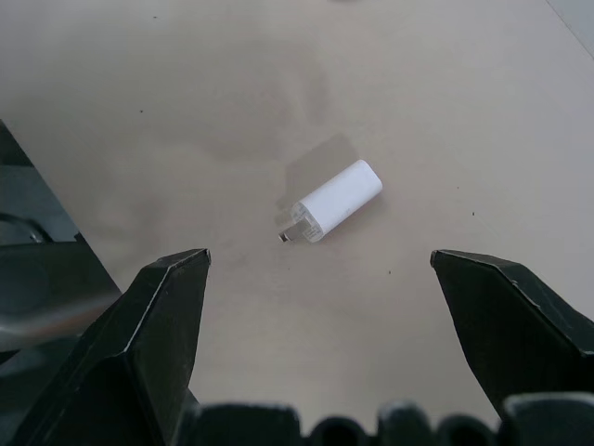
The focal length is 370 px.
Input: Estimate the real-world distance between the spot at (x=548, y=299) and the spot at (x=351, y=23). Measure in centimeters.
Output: I get 24 centimeters.
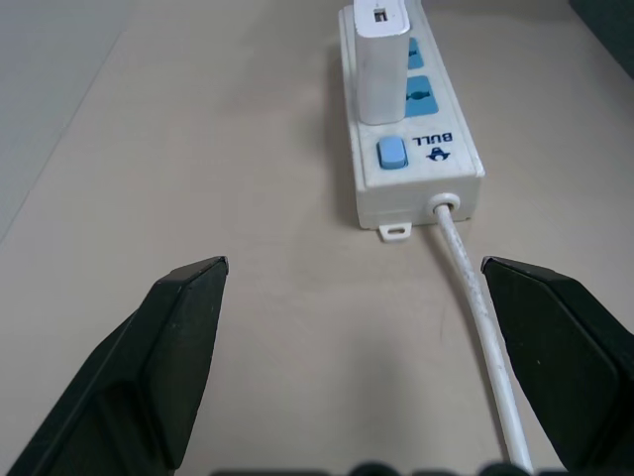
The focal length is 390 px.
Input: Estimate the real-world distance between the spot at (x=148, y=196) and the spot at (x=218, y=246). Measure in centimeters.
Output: I get 6 centimeters.
